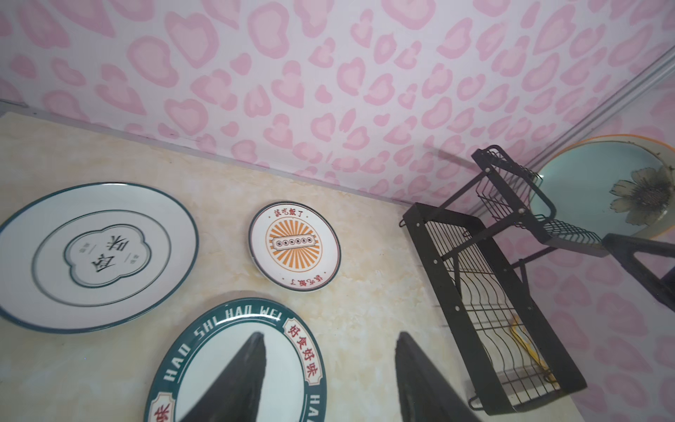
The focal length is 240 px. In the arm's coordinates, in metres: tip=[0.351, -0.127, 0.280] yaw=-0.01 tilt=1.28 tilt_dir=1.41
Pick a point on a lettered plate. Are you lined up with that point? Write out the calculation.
Lettered plate: at (99, 247)
Where the gripper would land, going straight down: (222, 421)
Gap right in the picture: about -0.203 m
Gap up in the picture: about 0.160 m
Picture right, in the arm's axes = (cos(yaw), sin(yaw)) = (cos(-0.01), sin(-0.01)) = (1.000, -0.010)
Picture up, in the arm's axes = (-sin(yaw), cos(yaw)) = (0.010, 1.000)
Move = gap right * picture right + gap up * picture up = -0.203 * (1.000, -0.010) + 0.160 * (0.010, 1.000) = (-0.201, 0.162) m
Goal = tip + move = (0.351, -0.127) + (-0.201, 0.162) = (0.150, 0.035) m
Length of the move = sqrt((-0.201)^2 + 0.162^2) = 0.258 m
Lined up (within 0.02 m)? 0.258 >= 0.02, so no
